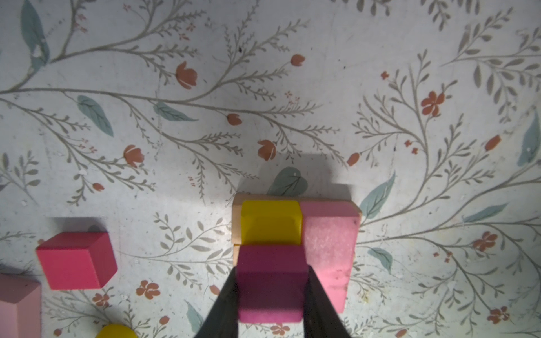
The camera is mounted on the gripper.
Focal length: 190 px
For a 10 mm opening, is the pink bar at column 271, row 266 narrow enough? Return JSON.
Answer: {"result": false}
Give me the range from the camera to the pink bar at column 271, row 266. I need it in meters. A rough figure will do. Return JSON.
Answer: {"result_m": 0.08}
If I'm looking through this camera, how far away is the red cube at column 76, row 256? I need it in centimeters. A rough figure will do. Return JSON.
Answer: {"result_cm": 11}
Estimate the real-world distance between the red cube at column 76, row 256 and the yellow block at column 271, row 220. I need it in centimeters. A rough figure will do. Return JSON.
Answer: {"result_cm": 12}
